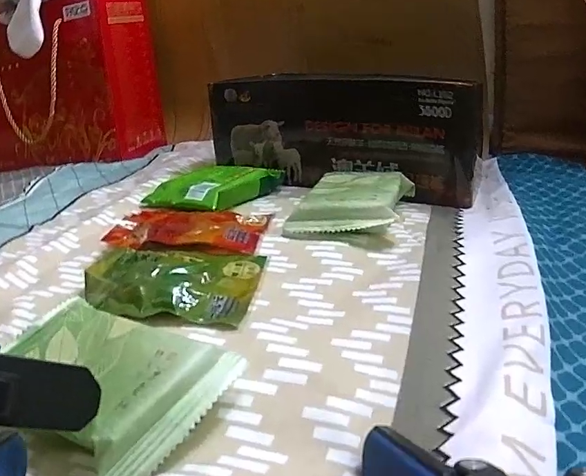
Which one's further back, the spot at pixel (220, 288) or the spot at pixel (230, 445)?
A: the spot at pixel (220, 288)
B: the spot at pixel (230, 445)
A
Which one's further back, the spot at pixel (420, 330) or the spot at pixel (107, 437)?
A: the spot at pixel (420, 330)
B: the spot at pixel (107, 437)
A
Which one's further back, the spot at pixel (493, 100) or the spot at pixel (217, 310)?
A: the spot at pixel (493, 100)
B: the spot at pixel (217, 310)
A
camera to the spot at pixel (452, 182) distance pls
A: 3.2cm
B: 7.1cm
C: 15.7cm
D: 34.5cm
D
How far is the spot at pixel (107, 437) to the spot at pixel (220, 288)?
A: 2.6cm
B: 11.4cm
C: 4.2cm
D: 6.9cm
B
